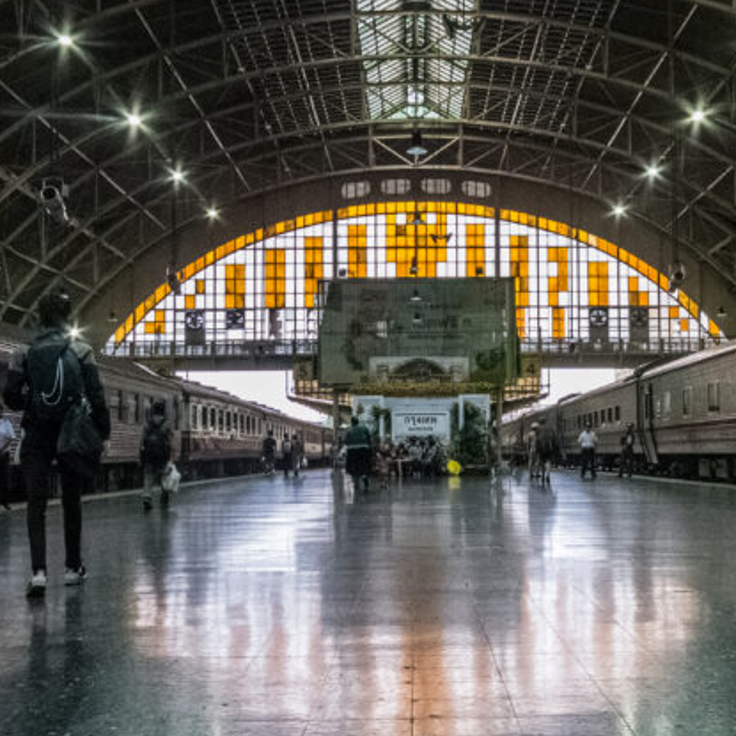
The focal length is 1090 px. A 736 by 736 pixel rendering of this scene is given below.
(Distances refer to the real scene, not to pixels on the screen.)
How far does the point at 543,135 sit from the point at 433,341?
20283 millimetres

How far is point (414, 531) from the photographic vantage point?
11223 mm

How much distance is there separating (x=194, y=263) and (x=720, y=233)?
2629 cm

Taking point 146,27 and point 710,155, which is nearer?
point 146,27

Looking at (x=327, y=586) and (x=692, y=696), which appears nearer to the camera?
(x=692, y=696)

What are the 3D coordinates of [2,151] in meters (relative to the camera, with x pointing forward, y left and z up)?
(38.77, 12.83, 7.61)

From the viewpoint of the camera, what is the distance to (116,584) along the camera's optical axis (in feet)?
22.5

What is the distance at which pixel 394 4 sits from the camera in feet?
130

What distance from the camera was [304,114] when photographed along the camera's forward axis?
4854cm

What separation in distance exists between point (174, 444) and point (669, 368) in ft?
44.4

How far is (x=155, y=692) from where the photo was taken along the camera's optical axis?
12.2 ft

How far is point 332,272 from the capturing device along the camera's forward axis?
56.9 m

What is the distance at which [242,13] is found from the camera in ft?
118

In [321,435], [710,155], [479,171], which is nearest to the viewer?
[710,155]

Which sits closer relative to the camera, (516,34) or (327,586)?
(327,586)

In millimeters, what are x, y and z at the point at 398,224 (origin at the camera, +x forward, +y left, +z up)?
(57123, -1588, 7538)

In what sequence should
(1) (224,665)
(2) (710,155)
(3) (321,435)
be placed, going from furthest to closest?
(3) (321,435), (2) (710,155), (1) (224,665)

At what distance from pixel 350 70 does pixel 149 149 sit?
28.0 feet

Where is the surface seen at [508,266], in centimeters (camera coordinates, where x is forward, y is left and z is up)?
(5654, -730, 527)

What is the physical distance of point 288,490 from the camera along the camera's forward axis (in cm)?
2431

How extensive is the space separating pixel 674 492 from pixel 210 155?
95.5 ft

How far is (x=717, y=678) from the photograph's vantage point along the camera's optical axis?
3.79 m

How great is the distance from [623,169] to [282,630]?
4732 centimetres
